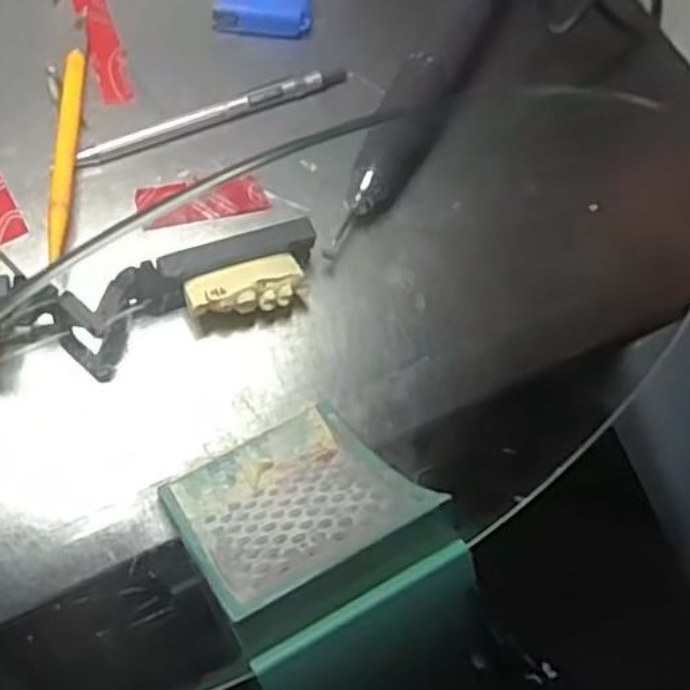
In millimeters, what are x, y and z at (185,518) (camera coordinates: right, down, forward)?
(-60, 64, 287)

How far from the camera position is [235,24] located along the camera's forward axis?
1.228 feet

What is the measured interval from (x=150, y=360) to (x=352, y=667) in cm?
21.4

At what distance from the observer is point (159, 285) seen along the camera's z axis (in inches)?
12.01

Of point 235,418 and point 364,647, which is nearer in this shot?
point 235,418

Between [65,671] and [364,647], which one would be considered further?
[364,647]

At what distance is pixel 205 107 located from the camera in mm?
359

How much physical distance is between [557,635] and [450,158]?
0.805ft

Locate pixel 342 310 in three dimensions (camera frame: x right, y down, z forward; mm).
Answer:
(-3, -14, 337)

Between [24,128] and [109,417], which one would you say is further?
[24,128]

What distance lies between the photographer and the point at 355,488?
0.899 ft

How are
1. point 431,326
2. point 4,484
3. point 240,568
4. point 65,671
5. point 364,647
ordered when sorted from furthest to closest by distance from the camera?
1. point 364,647
2. point 65,671
3. point 431,326
4. point 4,484
5. point 240,568

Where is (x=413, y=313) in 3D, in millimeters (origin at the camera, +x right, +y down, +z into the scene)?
(27, -13, 344)

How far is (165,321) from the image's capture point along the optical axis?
32.3 centimetres

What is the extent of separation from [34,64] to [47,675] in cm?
30.2

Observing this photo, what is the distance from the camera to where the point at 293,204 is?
0.351 meters

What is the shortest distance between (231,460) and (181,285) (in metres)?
0.071

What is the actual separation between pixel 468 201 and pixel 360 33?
4.00 inches

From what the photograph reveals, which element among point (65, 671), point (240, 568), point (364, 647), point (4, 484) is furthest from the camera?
point (364, 647)

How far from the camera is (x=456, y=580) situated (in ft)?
1.433

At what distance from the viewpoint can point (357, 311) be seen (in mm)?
339

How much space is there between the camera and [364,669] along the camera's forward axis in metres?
0.427

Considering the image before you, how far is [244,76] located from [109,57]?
0.064 m
